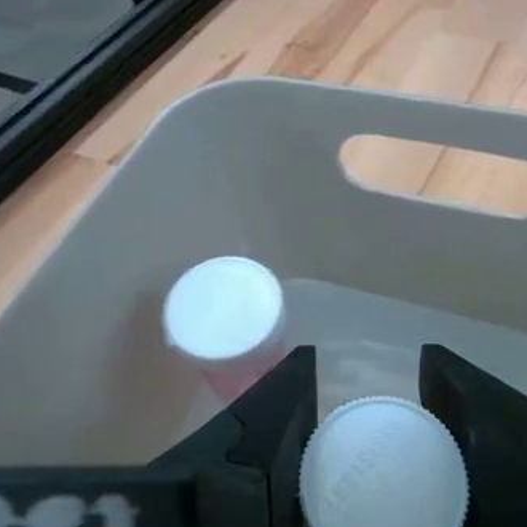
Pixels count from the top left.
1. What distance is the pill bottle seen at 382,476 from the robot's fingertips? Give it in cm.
3.6
